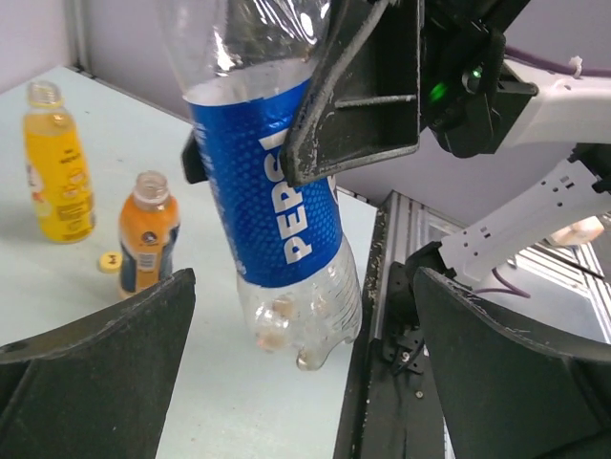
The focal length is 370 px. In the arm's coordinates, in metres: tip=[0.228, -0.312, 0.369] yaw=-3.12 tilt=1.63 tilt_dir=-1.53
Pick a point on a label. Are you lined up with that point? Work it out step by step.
Label: at (283, 229)
Going straight down, the gripper lands at: (296, 290)
Offset right in the picture ~ -0.014 m
Offset up in the picture ~ 0.008 m
Picture right, in the arm's axes = (cos(yaw), sin(yaw)) = (cos(-3.12), sin(-3.12)) = (-1.000, -0.022)
Picture up, in the arm's axes = (-sin(yaw), cos(yaw)) = (0.022, -1.000)
Move = offset right * picture right + offset up * picture up = -0.014 * (-1.000, -0.022) + 0.008 * (0.022, -1.000) = (0.014, -0.008) m
Target = tip + move = (0.228, -0.312) + (0.014, -0.008) = (0.242, -0.320) m
Length of the move = sqrt(0.014**2 + (-0.008)**2) = 0.016 m
Lined up (within 0.02 m)? 0.016 < 0.02, so yes
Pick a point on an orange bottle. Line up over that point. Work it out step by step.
Orange bottle: at (149, 222)
Going straight down, the gripper lands at: (296, 290)
Offset right in the picture ~ -0.102 m
Offset up in the picture ~ 0.162 m
Picture right, in the arm's axes = (cos(yaw), sin(yaw)) = (cos(-3.12), sin(-3.12)) = (-1.000, -0.022)
Picture up, in the arm's axes = (-sin(yaw), cos(yaw)) = (0.022, -1.000)
Move = offset right * picture right + offset up * picture up = -0.102 * (-1.000, -0.022) + 0.162 * (0.022, -1.000) = (0.106, -0.160) m
Target = tip + move = (0.228, -0.312) + (0.106, -0.160) = (0.334, -0.472) m
Length of the move = sqrt(0.106**2 + (-0.160)**2) = 0.192 m
Lined up before moving (within 0.02 m)? 0.192 >= 0.02, so no
